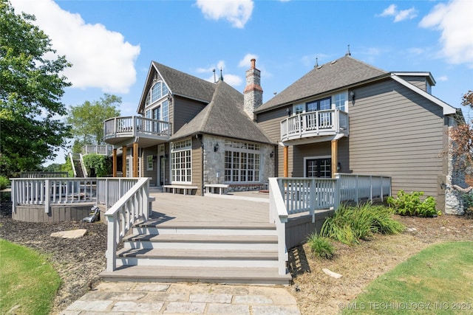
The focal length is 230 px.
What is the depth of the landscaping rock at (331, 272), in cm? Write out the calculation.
Endpoints: (322, 269), (341, 277)
Real span ≈ 33.6 cm
Apparent span = sqrt((341 - 322)^2 + (277 - 269)^2) = 21 px
Depth = focal length * real span / apparent span = 230 * 33.6 / 21 = 368.0 cm
